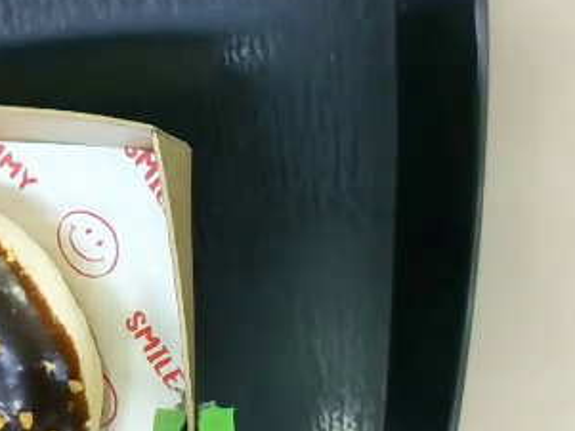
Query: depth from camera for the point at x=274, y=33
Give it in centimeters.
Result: 18.4
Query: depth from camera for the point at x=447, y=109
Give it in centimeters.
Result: 17.5
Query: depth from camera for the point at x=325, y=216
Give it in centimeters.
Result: 20.1
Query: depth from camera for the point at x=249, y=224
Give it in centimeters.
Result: 20.2
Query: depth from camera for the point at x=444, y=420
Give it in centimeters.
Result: 19.8
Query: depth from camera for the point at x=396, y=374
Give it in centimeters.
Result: 21.6
